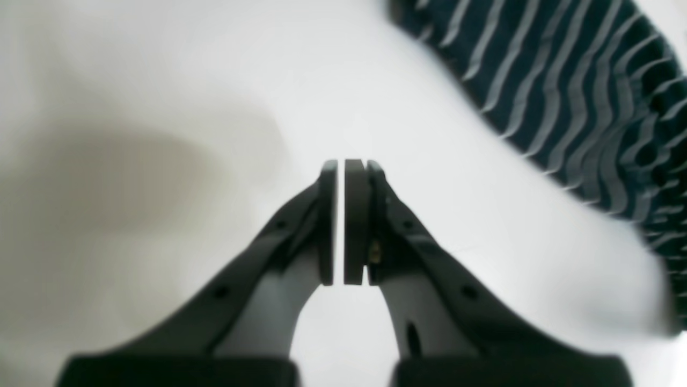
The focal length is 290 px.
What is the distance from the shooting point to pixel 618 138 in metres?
0.291

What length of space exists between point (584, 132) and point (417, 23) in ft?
0.619

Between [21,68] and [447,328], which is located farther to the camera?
[21,68]

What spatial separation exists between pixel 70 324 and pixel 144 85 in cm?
11.4

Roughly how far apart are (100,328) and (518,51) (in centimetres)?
33.3

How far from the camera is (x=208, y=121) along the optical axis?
0.155m

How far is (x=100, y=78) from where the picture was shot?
5.46 inches

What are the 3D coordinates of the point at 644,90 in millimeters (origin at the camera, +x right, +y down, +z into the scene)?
(315, -114, 305)

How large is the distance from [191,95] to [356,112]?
3.74 inches

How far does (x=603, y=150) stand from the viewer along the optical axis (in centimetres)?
28.0

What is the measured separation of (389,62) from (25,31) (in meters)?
0.193

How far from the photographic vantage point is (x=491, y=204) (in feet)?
0.731

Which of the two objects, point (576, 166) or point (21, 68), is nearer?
point (21, 68)

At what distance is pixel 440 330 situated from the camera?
0.063m

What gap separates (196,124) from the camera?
0.152m

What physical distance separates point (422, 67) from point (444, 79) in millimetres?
21

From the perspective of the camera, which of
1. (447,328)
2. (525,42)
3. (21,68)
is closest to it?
(447,328)

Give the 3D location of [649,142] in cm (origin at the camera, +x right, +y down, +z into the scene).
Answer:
(31.3, -5.6, 29.9)

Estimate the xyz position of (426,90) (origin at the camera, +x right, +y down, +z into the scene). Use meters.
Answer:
(0.057, -0.078, 0.214)

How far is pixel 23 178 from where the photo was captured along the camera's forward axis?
12.2 centimetres

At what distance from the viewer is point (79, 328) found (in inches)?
4.82

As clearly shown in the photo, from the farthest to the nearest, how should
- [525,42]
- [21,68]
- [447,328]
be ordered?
[525,42], [21,68], [447,328]
